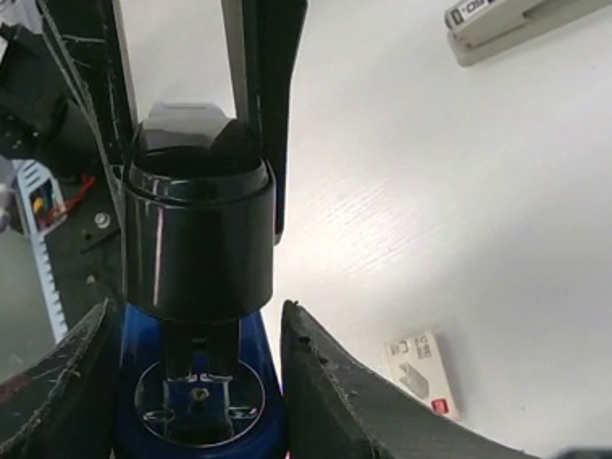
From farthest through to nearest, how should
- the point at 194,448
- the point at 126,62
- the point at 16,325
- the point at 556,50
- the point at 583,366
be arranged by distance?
the point at 16,325
the point at 556,50
the point at 583,366
the point at 126,62
the point at 194,448

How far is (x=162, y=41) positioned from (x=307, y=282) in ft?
0.994

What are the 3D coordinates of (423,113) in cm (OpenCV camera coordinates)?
(8.3, -8.3, 46.8)

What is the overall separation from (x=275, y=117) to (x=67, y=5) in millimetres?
49

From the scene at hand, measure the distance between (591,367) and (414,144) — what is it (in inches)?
7.20

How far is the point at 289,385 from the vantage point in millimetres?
121

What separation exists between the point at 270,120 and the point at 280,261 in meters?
0.329

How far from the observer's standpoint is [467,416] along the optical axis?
38.1 centimetres

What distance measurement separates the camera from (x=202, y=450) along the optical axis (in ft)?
0.388

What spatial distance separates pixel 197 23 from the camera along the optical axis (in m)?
0.594

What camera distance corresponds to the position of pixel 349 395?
0.310 ft

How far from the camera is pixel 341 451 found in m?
0.079

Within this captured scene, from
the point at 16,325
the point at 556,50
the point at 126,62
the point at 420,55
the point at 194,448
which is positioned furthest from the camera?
the point at 16,325

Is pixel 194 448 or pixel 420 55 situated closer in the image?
pixel 194 448

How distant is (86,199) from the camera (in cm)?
55.0

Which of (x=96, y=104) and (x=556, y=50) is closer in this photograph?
(x=96, y=104)

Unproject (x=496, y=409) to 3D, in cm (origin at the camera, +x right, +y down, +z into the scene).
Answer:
(10.7, 10.3, 37.7)

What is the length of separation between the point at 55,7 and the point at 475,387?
332 millimetres

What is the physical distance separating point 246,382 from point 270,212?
35 millimetres

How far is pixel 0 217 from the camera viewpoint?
0.580 m

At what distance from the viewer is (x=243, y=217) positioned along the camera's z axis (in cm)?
12.0

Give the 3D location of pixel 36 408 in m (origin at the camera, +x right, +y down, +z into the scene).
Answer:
(-0.037, 0.024, 0.082)

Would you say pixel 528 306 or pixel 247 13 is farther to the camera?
pixel 528 306
